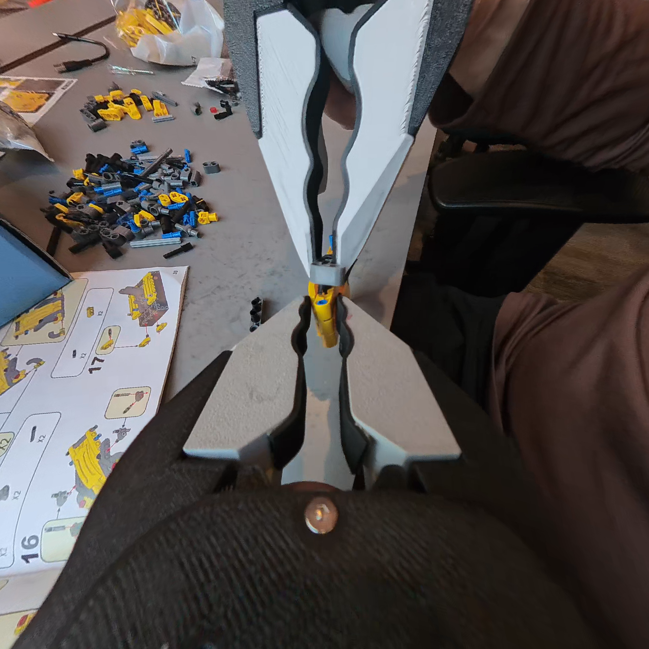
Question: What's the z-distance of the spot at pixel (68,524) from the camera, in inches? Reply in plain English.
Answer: In camera coordinates, the spot at pixel (68,524) has a depth of 5.1 in.

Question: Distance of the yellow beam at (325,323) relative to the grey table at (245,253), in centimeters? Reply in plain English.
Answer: Measured in 3D, the distance from the grey table at (245,253) to the yellow beam at (325,323) is 13.3 cm.

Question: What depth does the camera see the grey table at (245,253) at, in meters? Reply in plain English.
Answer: The grey table at (245,253) lies at roughly 0.228 m from the camera.

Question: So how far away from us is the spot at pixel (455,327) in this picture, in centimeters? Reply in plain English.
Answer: The camera sees the spot at pixel (455,327) at a depth of 27.3 cm.

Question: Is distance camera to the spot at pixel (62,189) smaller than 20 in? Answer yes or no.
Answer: yes

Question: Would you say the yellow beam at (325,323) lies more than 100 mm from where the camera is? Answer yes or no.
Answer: yes

